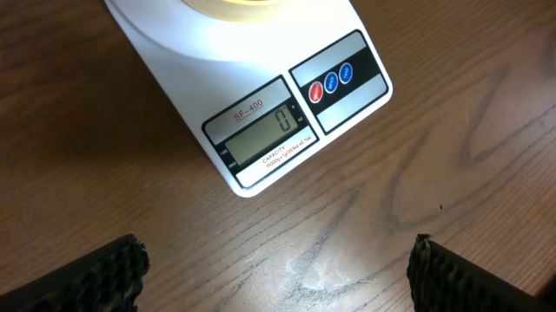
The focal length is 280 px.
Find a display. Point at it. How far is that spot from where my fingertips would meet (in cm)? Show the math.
Where the fingertips would meet: at (277, 255), depth ≈ 9.5 cm
Display: at (276, 124), depth ≈ 20.2 cm
Forward = object depth - fingertip depth = 20.2 - 9.5 = 10.7 cm
Right of the fingertips ≈ -0.2 cm
Down from the fingertips ≈ -5.6 cm
Distance = √(forward² + right² + down²) = √(10.7² + (-0.2)² + (-5.6)²) = 12.1 cm
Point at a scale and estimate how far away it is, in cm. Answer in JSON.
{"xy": [274, 81], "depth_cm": 19.9}
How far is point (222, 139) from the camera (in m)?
0.191
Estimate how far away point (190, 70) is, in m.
0.185
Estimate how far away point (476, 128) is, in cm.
26.5
